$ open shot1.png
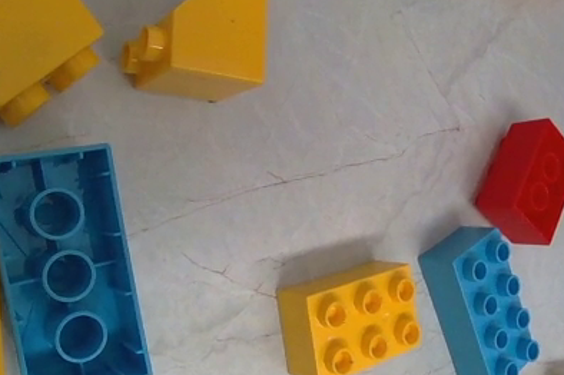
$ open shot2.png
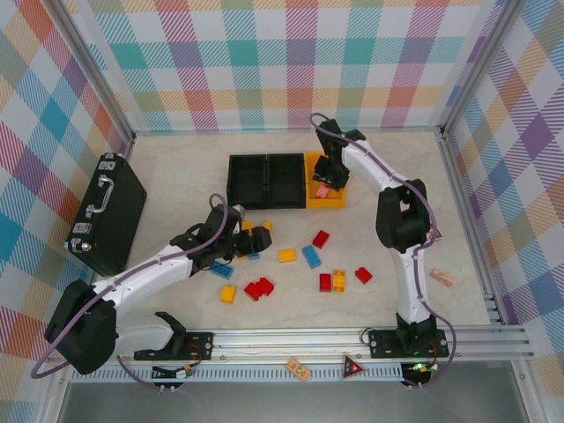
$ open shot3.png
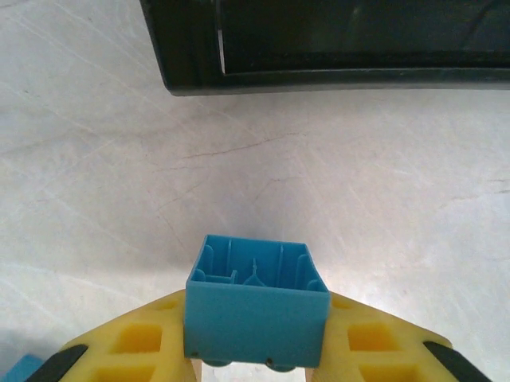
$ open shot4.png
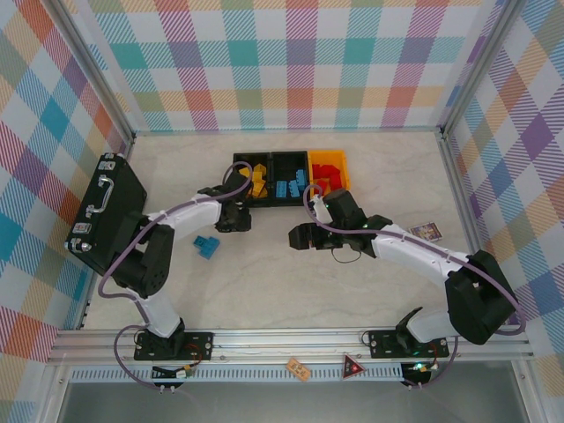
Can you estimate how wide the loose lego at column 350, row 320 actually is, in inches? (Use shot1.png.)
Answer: Around 1.4 inches, I'd say.
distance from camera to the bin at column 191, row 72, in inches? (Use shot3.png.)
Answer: I'd estimate 3.0 inches.
